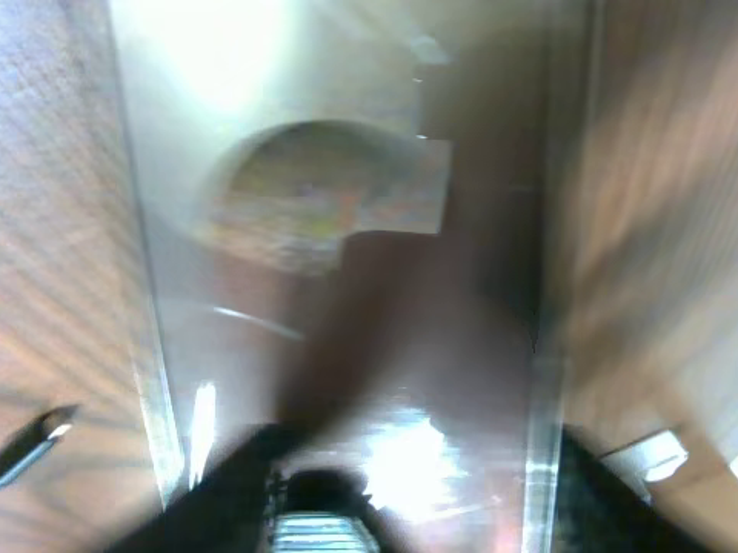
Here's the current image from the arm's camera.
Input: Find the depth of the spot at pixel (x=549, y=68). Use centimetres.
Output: 14.0 centimetres
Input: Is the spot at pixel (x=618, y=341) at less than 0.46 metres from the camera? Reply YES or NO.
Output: YES
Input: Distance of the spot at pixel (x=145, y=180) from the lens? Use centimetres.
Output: 13.4 centimetres
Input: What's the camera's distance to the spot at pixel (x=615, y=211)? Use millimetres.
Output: 198 millimetres
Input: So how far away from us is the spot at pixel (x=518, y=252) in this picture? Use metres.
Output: 0.199 metres
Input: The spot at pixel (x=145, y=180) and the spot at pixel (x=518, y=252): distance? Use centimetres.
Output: 13.6 centimetres
